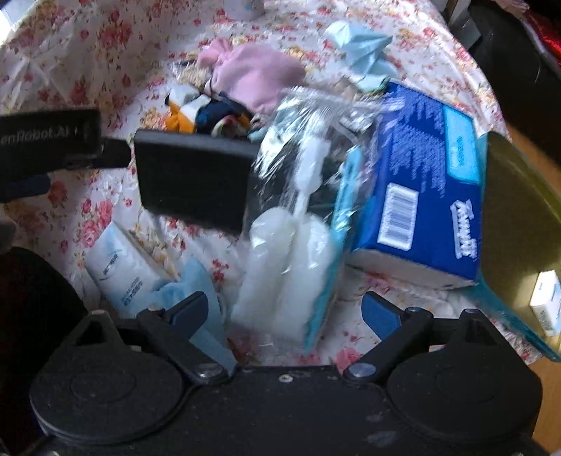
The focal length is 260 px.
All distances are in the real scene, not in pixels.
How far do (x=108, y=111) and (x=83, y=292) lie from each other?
21.5 cm

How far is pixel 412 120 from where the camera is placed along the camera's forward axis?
0.560ft

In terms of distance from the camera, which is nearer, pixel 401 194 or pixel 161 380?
pixel 161 380

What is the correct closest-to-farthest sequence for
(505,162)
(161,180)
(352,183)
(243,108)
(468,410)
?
(468,410) < (352,183) < (161,180) < (243,108) < (505,162)

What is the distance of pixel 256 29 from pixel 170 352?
1.303 feet

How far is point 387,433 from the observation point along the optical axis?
0.036m

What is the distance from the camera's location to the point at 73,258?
19.8 cm

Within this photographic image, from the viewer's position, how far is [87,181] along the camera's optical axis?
22.2 cm

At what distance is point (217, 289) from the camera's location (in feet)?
0.635

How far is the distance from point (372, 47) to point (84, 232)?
36.4 cm

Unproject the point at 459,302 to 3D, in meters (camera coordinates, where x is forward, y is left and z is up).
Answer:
(0.195, -0.158, -0.064)

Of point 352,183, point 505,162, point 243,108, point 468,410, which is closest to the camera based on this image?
point 468,410

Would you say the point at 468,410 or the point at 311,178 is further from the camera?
the point at 311,178

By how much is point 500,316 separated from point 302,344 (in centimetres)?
19.0

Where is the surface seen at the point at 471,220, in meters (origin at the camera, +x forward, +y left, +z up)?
(0.152, -0.131, 0.009)

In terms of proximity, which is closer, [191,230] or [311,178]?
[311,178]

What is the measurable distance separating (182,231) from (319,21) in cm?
35.3

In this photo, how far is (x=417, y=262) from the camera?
14.5 cm

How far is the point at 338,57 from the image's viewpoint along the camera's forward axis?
10.64 inches

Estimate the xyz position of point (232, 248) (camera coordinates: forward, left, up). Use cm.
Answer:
(20.2, 4.2, -1.3)

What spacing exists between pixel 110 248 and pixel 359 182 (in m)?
0.188

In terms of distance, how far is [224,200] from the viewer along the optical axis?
0.179 m

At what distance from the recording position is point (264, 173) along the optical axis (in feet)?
0.458
